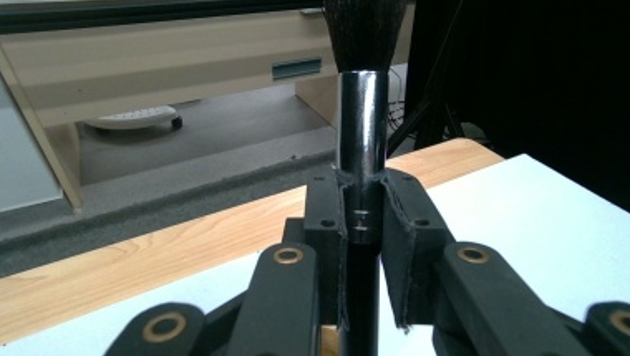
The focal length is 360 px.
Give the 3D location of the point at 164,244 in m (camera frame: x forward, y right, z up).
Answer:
(0.383, -0.158, -0.070)

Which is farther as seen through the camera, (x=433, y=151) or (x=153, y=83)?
(x=153, y=83)

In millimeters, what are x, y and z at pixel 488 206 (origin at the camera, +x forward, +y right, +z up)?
(407, 199, -32)

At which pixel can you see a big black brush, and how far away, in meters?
[362,154], 0.083 meters

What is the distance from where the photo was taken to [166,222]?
127.9 centimetres

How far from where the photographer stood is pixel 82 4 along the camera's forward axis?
2.866 ft

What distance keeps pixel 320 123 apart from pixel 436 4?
32.29 inches

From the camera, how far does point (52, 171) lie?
1208mm

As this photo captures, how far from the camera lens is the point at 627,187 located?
3.362ft

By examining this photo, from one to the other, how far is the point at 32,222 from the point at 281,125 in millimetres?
1084

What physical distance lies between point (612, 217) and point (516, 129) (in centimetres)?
104.9

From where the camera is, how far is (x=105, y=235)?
122.7 centimetres

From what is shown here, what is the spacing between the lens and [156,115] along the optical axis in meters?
1.68

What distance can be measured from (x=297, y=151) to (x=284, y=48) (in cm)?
46.3

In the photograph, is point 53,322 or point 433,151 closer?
point 53,322

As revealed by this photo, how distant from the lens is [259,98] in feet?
6.90

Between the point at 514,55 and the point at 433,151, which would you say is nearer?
the point at 433,151

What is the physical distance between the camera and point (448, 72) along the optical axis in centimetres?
132.7
